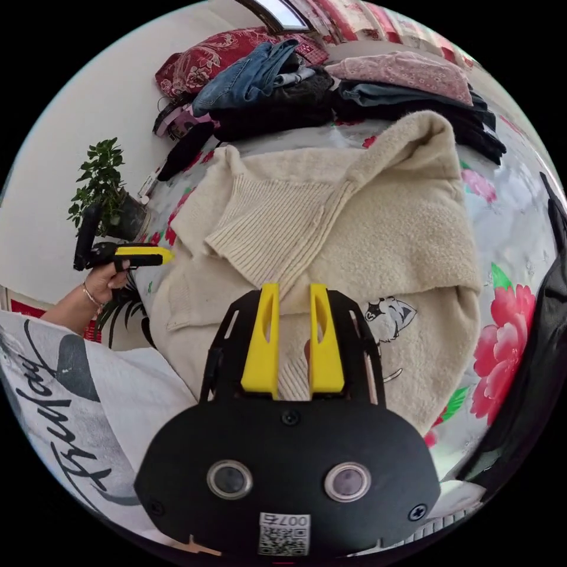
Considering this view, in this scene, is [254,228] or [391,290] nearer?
[391,290]

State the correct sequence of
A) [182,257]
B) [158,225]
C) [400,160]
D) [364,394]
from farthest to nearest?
[158,225]
[182,257]
[400,160]
[364,394]

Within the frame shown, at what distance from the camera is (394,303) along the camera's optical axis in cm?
15.1

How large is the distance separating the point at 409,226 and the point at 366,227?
5.1cm

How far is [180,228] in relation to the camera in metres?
0.276

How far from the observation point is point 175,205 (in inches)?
17.56

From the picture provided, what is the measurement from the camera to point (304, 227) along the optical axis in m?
0.192

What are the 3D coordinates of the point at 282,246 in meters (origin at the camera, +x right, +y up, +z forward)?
(-0.005, 0.053, 0.194)

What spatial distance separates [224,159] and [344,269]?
35.7 centimetres

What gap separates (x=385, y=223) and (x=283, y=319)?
0.544ft

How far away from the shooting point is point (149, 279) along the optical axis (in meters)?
0.400

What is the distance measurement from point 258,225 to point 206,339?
0.621 feet

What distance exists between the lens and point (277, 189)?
22.7cm

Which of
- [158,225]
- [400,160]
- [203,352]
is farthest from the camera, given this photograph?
[158,225]

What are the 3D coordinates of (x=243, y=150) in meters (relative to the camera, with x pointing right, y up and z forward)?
(-0.117, 0.377, 0.344)

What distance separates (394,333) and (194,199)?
16.13 inches

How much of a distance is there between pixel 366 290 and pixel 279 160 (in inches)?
10.34

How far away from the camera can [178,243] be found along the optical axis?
0.340m

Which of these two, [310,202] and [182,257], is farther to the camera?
[182,257]

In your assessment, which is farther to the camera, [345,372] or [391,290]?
[391,290]

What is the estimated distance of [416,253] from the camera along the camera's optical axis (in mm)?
143

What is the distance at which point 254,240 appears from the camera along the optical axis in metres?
0.205

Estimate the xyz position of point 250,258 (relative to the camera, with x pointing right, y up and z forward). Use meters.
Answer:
(-0.044, 0.039, 0.198)
